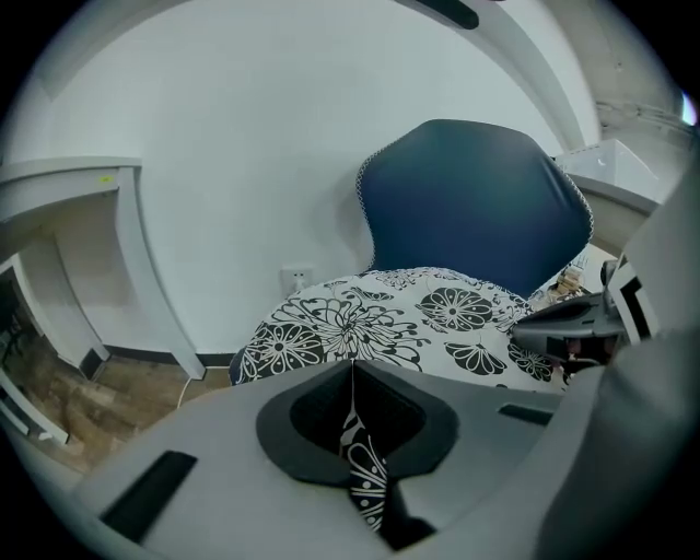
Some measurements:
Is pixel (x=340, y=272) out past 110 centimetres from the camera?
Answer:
No
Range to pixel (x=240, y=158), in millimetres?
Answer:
About 281 millimetres
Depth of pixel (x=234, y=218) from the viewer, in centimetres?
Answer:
About 33.2 centimetres
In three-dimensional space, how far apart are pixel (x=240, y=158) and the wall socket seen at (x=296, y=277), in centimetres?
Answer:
About 32.5 centimetres
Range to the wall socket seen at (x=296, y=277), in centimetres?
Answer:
About 42.9 centimetres
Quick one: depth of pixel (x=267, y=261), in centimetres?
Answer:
About 39.6 centimetres
